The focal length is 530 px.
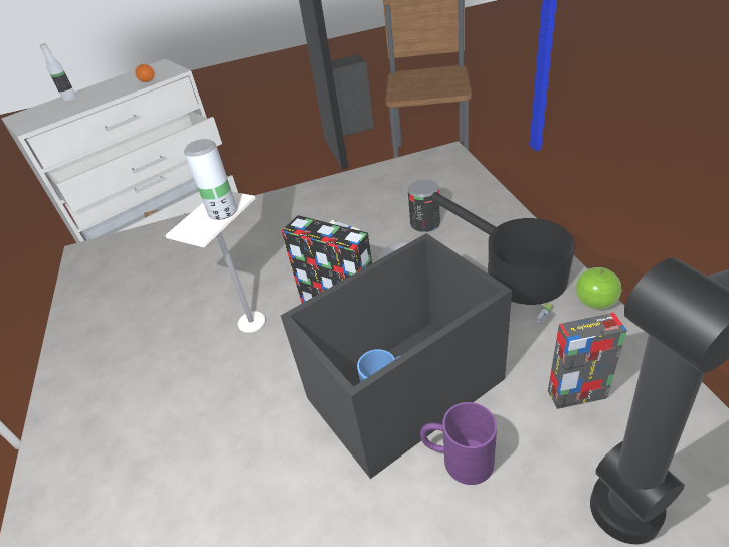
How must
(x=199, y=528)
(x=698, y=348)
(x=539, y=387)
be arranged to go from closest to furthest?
(x=698, y=348) < (x=199, y=528) < (x=539, y=387)

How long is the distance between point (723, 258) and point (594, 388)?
1795mm

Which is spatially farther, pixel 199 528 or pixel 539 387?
pixel 539 387

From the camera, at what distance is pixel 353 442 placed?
32.53 inches

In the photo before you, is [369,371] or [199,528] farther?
[369,371]

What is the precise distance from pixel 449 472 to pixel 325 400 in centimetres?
22.4

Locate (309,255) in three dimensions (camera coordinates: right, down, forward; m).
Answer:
(-0.104, -0.033, 1.004)

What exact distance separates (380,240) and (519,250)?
328mm

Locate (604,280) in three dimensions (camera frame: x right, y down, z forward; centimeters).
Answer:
(45.4, 1.2, 100.9)

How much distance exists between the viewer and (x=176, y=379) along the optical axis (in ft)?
3.451

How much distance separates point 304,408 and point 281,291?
1.087 ft

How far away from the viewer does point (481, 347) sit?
0.847 m

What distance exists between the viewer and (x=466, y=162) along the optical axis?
153.0 cm

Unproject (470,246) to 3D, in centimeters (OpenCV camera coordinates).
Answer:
(24.6, -6.2, 124.6)

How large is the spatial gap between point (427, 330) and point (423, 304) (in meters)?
0.066

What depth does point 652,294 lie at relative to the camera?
46.6 centimetres

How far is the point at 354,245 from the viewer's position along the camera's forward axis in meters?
0.938

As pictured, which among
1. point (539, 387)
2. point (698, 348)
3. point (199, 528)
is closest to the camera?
point (698, 348)

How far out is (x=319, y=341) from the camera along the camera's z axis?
903 mm

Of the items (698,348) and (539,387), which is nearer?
(698,348)

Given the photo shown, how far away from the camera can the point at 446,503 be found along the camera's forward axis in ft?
2.637

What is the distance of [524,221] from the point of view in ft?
3.771

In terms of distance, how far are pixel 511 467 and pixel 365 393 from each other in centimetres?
29.1
